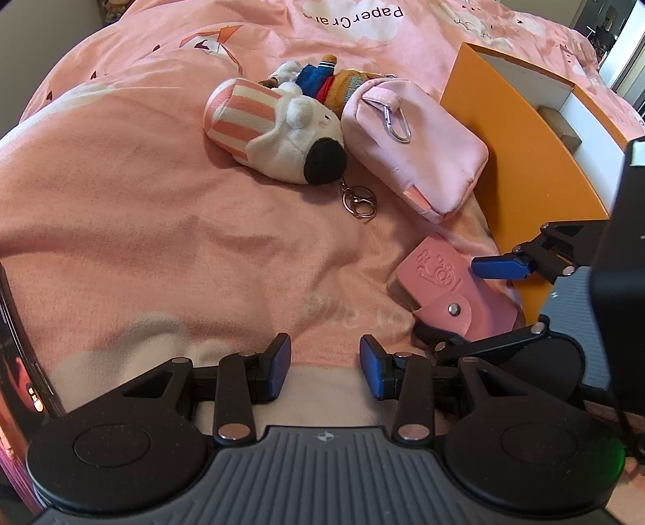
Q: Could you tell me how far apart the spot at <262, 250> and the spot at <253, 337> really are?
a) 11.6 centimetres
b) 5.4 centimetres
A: b)
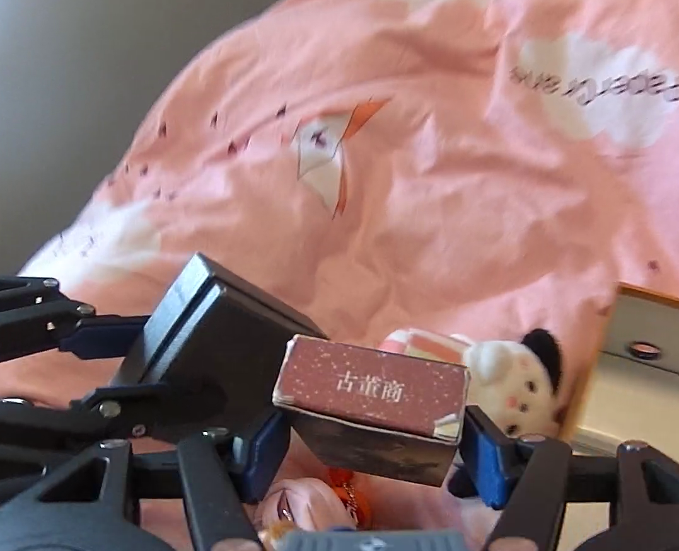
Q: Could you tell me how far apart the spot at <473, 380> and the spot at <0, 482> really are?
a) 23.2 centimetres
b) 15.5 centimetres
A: a)
